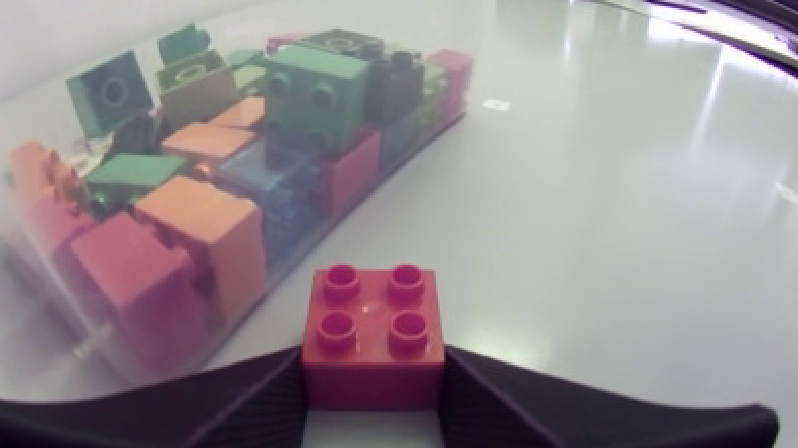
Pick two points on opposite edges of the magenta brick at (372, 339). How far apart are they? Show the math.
Real size ≈ 3.6 cm
Opposite edges: (372, 271), (372, 410)
Apparent size = 410 − 271 = 139 px
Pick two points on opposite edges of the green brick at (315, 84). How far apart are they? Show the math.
Real size ≈ 2.8 cm
Opposite edges: (303, 147), (323, 51)
Apparent size = √((323 − 303)² + (147 − 51)²) = 98 px
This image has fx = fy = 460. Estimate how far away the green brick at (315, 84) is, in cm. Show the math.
Distance from the camera = focal length × real size / apparent size = 460 × 2.8 / 98 = 13.1 cm
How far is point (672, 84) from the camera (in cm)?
33.7
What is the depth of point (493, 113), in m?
0.256
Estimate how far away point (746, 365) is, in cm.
10.6
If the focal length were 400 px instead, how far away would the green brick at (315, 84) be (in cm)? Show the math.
Distance from the camera = focal length × real size / apparent size = 400 × 2.8 / 98 = 11.4 cm
